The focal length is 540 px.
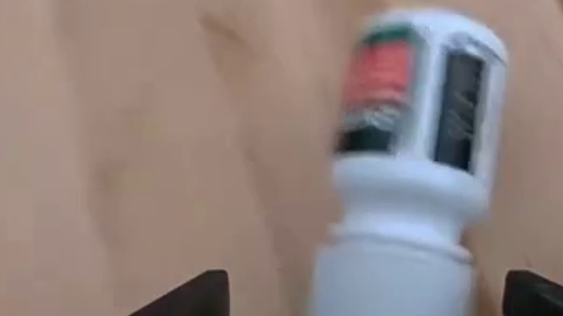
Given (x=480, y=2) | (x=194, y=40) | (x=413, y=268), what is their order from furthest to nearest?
(x=194, y=40)
(x=480, y=2)
(x=413, y=268)

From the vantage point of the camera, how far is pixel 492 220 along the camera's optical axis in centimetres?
12.8

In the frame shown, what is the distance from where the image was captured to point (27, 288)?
15.8 centimetres

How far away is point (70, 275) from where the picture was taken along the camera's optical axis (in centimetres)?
15.6

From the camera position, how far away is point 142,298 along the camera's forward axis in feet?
0.484

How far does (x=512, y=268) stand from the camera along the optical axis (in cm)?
12.4

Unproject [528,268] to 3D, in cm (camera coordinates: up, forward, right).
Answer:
(-2.6, 12.3, 5.9)

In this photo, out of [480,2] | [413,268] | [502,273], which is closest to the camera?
[413,268]

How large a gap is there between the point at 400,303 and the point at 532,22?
8.8 centimetres

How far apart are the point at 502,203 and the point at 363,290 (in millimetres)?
50

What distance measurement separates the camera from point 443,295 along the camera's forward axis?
0.318 feet

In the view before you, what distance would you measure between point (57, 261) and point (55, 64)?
2.49 inches

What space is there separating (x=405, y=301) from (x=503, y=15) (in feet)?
0.286

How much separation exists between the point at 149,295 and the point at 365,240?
0.072 metres

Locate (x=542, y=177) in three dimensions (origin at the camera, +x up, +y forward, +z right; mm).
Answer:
(-5, 128, 64)

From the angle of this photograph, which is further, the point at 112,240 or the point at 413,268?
the point at 112,240

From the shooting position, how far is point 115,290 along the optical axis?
15.0 cm

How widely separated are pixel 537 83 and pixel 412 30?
0.047 m

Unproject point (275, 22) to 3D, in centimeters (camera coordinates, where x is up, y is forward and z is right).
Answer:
(3.9, 16.1, -0.1)

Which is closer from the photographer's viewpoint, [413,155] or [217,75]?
[413,155]

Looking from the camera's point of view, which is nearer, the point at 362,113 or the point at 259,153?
the point at 362,113

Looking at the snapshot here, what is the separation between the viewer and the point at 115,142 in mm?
164

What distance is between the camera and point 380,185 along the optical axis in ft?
0.342
